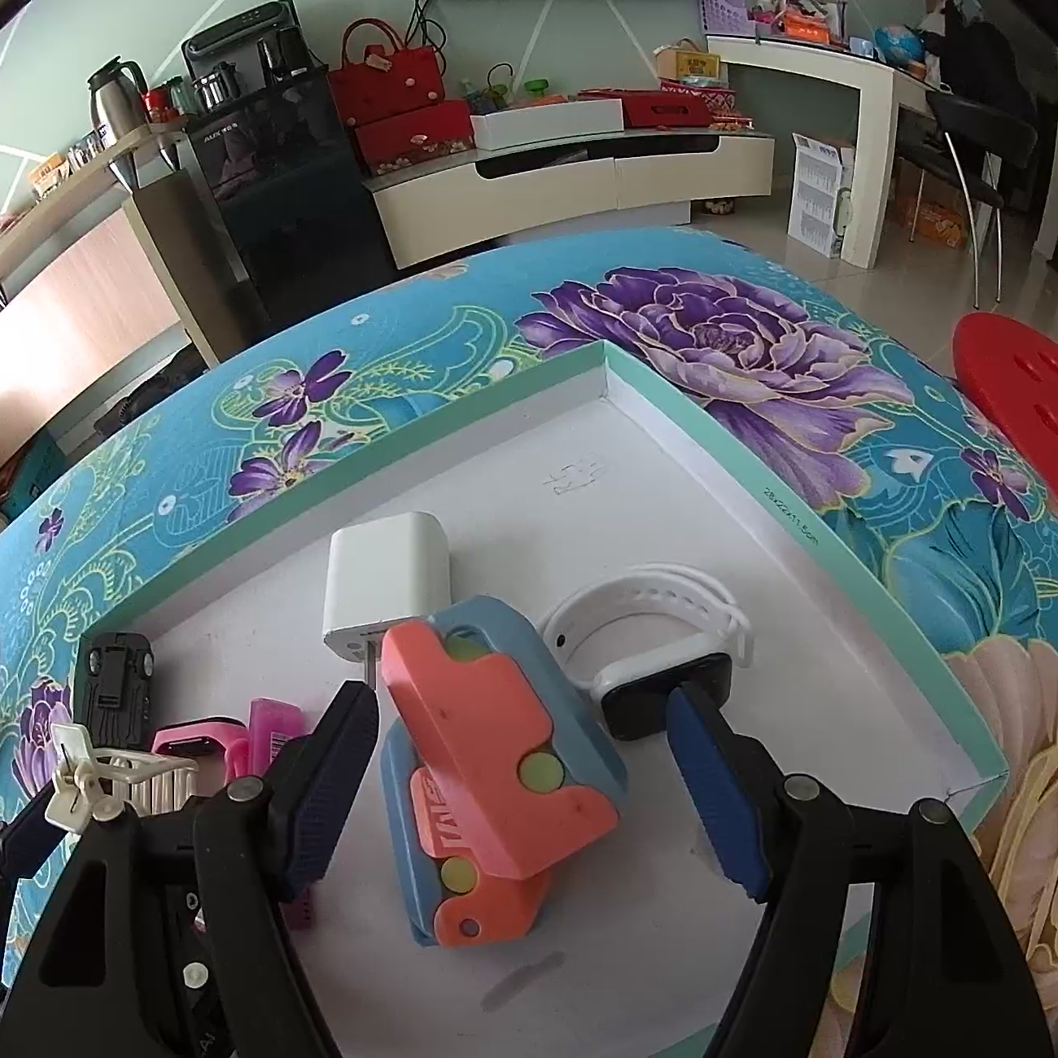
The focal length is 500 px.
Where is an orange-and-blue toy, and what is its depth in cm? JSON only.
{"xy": [518, 754], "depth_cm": 10.5}
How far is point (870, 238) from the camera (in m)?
1.018
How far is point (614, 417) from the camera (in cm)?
21.6
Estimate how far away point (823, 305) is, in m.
0.252
